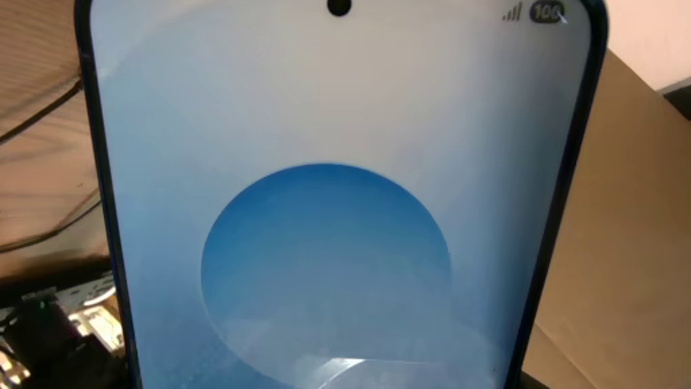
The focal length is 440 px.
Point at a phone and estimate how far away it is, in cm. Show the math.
Position in the image: (338, 130)
Edges: (109, 236), (555, 236)
Apparent size = 555 - 109 = 446 px
Actual size ≈ 7.4 cm
Depth = focal length × actual size / apparent size = 440 × 7.4 / 446 = 7.3 cm
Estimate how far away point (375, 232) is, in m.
0.073
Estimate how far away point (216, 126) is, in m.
0.067
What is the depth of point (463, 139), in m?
0.066
